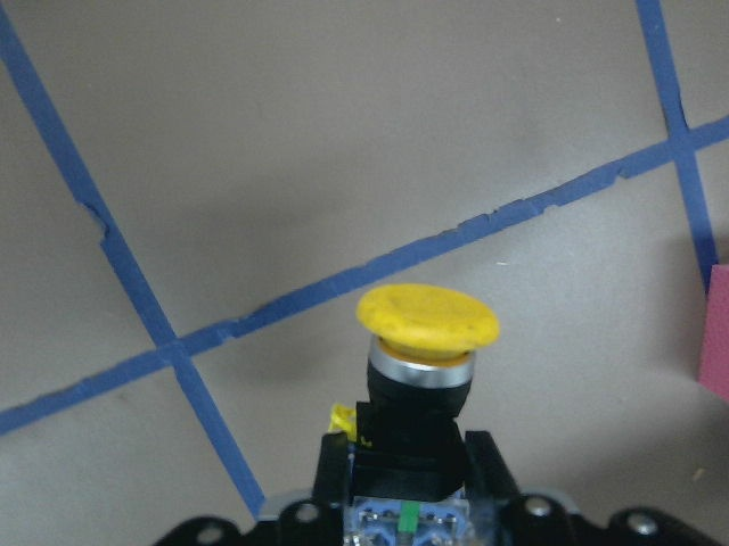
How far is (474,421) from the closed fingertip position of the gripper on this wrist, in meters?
0.098

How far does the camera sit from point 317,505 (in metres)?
0.114

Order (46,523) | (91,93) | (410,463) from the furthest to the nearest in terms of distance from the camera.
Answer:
(46,523) > (91,93) > (410,463)

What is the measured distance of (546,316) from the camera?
0.240 m

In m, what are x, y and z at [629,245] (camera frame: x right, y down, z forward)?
(0.117, -0.013, 0.235)

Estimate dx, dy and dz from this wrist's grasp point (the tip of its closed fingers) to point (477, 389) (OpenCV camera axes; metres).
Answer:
(0.040, -0.004, 0.085)

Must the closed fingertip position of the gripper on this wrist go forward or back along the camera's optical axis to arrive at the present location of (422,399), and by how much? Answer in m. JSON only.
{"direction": "back", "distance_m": 0.022}

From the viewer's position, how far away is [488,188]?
0.732 ft

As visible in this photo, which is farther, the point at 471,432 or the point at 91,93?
the point at 91,93

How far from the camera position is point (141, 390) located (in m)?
0.231

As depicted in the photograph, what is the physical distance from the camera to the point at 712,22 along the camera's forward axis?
8.45 inches

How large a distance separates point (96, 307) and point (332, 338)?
0.099 m

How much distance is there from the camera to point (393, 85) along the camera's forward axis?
210 millimetres

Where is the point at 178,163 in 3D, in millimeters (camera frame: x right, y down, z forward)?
(-74, -44, 209)

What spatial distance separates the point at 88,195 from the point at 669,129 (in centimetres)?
24.1

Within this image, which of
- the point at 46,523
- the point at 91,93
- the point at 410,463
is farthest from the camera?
the point at 46,523

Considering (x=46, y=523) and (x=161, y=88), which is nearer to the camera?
(x=161, y=88)

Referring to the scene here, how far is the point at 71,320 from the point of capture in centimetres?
22.1

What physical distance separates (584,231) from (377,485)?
150 mm

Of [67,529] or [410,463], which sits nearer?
[410,463]

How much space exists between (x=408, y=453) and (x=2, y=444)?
0.639 feet

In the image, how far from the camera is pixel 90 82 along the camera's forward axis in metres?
0.199

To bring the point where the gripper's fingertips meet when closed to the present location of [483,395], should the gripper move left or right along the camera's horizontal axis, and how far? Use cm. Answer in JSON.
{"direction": "right", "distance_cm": 4.3}

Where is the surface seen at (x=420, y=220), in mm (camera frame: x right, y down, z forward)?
(23, -23, 224)

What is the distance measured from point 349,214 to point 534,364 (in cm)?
11.1

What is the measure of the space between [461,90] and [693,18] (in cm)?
9.9

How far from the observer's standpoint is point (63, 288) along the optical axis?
8.55 inches
